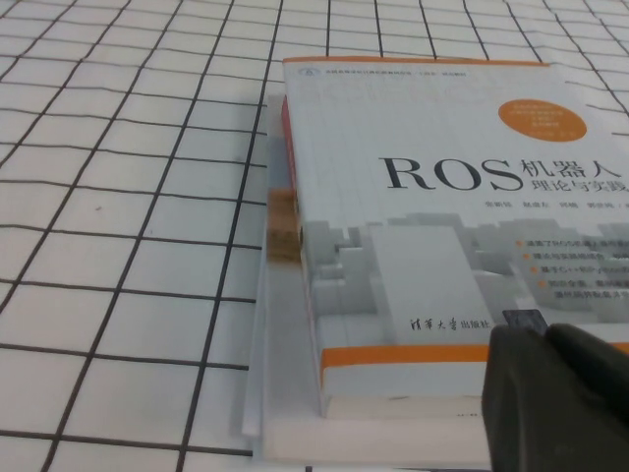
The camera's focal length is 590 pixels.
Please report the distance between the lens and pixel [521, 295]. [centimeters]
approximately 23.9 cm

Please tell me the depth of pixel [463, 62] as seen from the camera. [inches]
approximately 16.1 in

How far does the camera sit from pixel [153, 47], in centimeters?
approximately 49.9 cm

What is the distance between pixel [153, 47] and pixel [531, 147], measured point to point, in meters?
approximately 0.322 m

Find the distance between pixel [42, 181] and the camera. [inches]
approximately 13.9 in

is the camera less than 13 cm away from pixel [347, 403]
no

